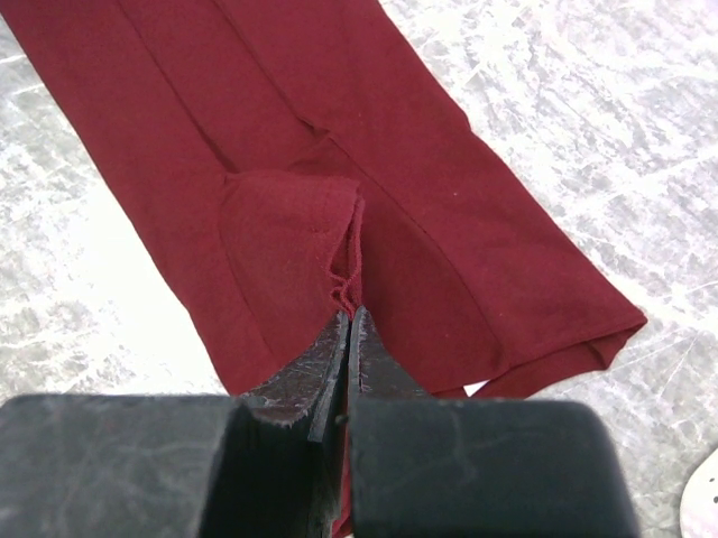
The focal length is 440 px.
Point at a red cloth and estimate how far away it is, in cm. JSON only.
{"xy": [267, 135], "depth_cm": 34.8}
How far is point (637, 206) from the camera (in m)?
0.35
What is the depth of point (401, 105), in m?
0.35
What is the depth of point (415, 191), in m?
0.34
